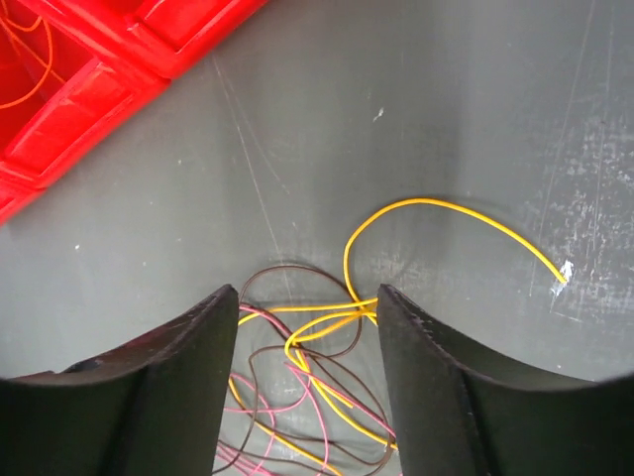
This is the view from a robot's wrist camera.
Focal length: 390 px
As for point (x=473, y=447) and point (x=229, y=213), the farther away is point (x=229, y=213).
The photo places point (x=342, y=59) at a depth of 0.172 metres.
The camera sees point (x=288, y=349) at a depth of 0.235 metres.
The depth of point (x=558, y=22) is 0.140 metres.
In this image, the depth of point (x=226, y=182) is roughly 0.216 metres.
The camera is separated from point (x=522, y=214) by 0.165 metres.
